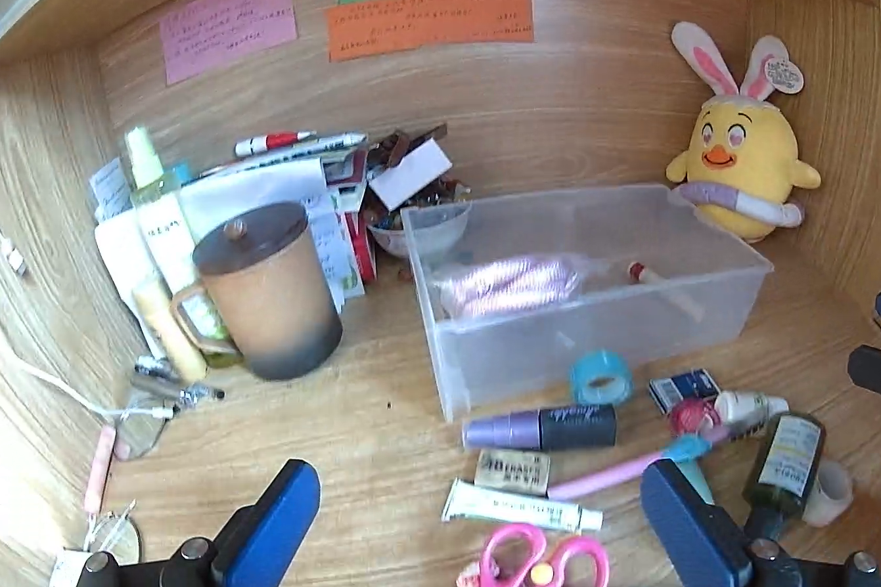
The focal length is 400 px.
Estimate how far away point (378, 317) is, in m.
0.338
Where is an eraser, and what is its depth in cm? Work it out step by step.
Location: (512, 469)
Edges: (476, 465), (550, 476)
Span in pixels = sqrt((550 - 476)^2 + (476 - 465)^2) = 75 px
Physical span: about 4.1 cm
Distance from the camera = focal length * physical span / span in pixels = 400 * 4.1 / 75 = 21.9 cm
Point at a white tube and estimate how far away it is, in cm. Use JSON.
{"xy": [519, 510], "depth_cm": 19.5}
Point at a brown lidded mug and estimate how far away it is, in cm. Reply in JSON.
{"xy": [267, 301], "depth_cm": 23.6}
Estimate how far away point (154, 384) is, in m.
0.277
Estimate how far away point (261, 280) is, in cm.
22.5
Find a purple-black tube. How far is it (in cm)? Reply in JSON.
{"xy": [539, 429], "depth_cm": 22.0}
